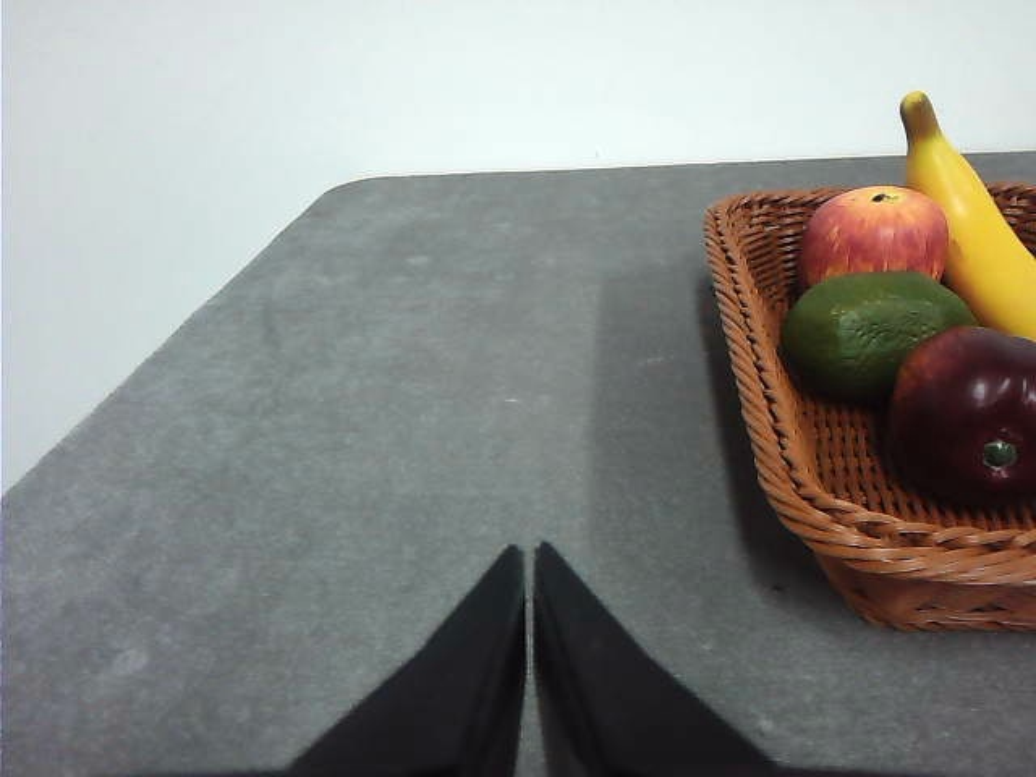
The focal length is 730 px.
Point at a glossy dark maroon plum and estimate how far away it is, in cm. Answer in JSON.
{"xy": [962, 411], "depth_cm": 25.5}
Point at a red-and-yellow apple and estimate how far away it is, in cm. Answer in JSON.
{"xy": [871, 227], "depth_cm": 34.8}
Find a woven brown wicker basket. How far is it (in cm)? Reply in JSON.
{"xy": [915, 562], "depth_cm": 19.9}
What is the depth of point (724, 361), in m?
0.395
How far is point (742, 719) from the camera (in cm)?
22.3
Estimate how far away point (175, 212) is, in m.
0.766
